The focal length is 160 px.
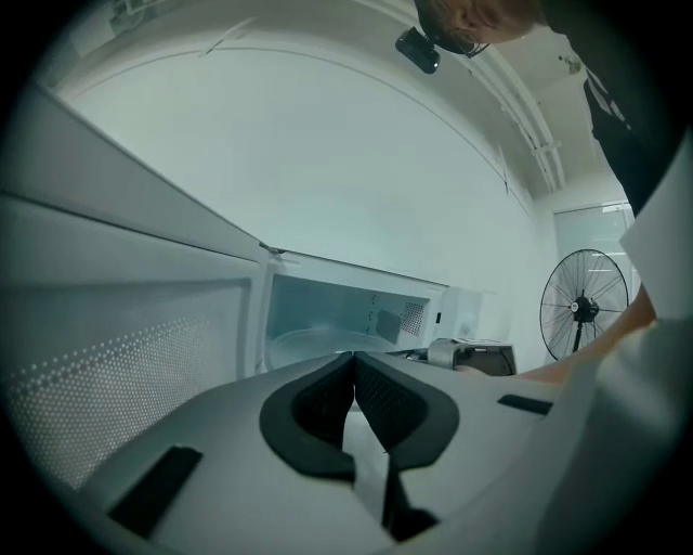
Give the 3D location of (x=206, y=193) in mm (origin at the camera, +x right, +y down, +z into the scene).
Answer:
(-447, -262, 385)

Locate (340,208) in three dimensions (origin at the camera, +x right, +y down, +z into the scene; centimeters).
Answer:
(-2.8, -23.2, 53.1)

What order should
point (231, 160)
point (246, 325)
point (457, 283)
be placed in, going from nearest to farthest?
point (246, 325)
point (231, 160)
point (457, 283)

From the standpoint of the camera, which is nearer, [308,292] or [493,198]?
[308,292]

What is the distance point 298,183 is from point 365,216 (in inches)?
10.04

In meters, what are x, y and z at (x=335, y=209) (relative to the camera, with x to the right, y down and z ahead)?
(-0.045, -0.225, 0.525)

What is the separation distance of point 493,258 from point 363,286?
1.112m

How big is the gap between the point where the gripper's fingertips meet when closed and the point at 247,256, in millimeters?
121

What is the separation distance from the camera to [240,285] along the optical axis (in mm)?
134

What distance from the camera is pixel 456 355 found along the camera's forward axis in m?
0.144

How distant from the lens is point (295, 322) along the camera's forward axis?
449 mm

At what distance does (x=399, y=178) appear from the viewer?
2.023ft

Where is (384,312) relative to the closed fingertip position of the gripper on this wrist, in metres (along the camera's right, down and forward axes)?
(0.094, 0.048, 0.337)

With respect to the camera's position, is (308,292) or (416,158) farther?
(416,158)

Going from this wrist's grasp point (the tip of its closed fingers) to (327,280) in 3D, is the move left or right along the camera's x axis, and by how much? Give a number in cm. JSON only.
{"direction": "left", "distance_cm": 3.7}

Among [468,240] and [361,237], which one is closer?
[361,237]

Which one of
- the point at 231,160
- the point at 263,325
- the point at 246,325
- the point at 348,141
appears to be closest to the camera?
the point at 246,325

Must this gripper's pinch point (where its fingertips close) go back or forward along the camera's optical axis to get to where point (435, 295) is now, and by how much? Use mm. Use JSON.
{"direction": "forward", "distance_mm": 188}

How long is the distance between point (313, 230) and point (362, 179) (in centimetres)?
27.8

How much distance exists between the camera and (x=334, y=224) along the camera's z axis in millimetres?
524

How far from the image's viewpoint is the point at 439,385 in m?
0.061

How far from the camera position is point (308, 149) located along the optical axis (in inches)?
19.43

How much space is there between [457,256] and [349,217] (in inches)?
22.76

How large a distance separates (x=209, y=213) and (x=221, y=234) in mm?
19

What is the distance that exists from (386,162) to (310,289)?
0.601 meters

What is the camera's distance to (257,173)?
44.0 centimetres

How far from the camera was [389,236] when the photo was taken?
1.945 feet
